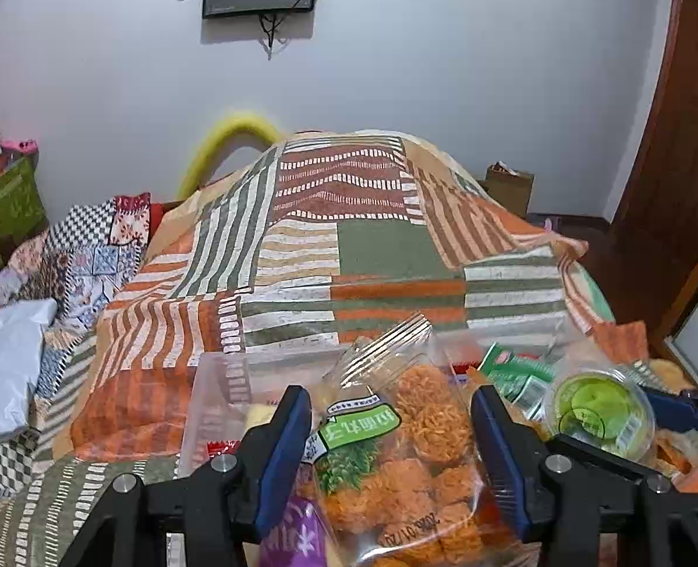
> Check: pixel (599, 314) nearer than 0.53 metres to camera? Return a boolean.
True
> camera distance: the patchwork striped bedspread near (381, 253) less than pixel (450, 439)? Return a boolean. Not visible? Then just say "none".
False.
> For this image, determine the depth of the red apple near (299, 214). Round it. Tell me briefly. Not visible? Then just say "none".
none
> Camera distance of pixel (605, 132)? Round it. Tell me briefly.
Depth: 1.51 metres.
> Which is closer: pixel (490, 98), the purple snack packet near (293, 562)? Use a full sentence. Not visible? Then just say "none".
The purple snack packet near (293, 562) is closer to the camera.
